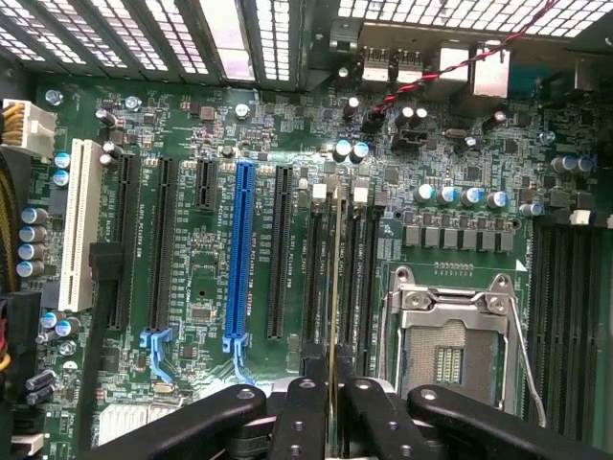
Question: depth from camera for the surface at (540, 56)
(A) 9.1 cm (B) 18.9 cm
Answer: (B) 18.9 cm

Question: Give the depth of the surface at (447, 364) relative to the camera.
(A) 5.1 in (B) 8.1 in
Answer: (B) 8.1 in

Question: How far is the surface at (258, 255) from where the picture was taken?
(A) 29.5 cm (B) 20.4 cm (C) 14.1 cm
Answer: (B) 20.4 cm

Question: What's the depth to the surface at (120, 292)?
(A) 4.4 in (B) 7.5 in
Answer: (B) 7.5 in

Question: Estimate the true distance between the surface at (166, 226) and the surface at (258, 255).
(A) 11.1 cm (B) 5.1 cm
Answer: (B) 5.1 cm

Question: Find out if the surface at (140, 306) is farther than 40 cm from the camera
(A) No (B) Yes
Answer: (A) No

